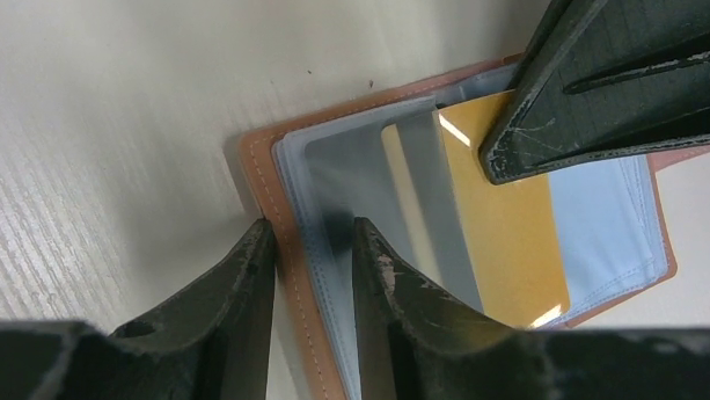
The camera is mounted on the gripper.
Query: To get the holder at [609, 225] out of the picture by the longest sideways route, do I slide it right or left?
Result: Left
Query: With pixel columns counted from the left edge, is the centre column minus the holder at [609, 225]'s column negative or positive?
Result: Negative
